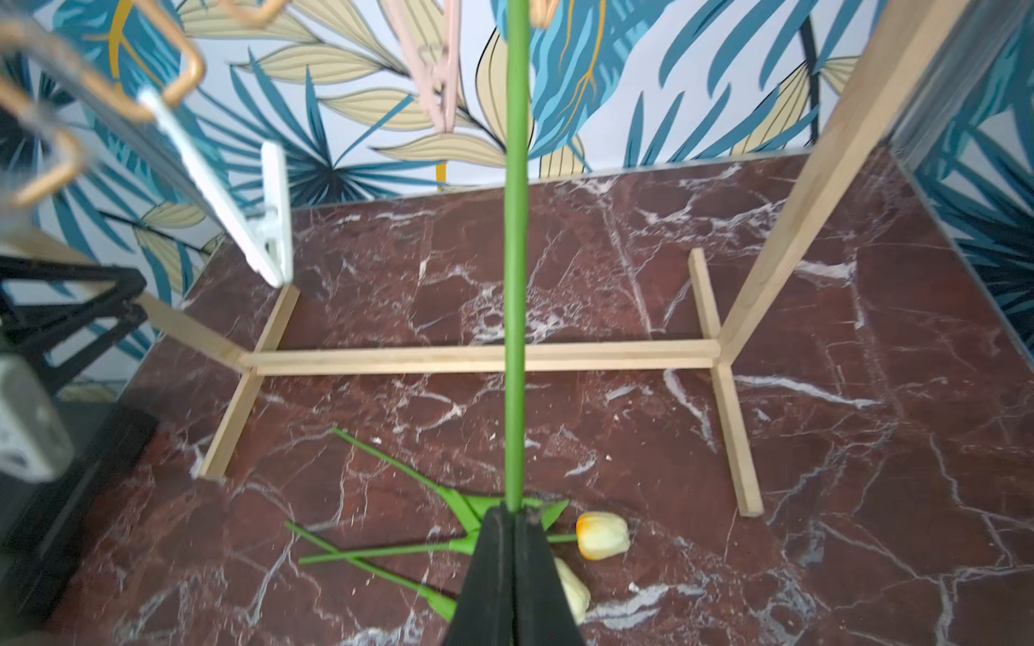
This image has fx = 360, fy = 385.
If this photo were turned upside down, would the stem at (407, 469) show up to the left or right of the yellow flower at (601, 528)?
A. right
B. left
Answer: A
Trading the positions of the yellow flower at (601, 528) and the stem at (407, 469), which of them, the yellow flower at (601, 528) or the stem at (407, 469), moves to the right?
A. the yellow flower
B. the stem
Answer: B
